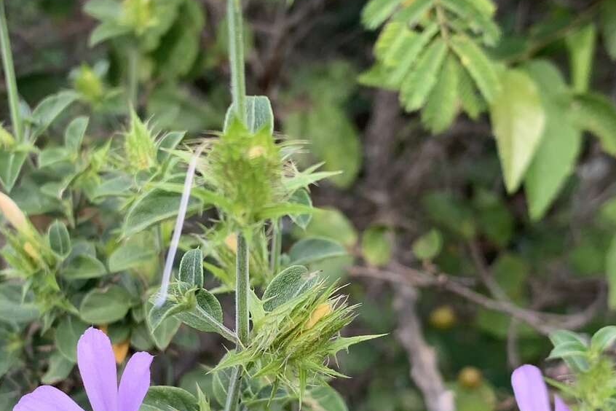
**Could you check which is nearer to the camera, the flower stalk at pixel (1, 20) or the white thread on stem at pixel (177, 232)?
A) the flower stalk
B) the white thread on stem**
B) the white thread on stem

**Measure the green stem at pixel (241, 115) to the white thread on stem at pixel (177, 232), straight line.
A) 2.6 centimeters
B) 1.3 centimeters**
A) 2.6 centimeters

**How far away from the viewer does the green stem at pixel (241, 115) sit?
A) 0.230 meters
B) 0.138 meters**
A) 0.230 meters

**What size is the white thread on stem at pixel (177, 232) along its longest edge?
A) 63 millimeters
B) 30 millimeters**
B) 30 millimeters

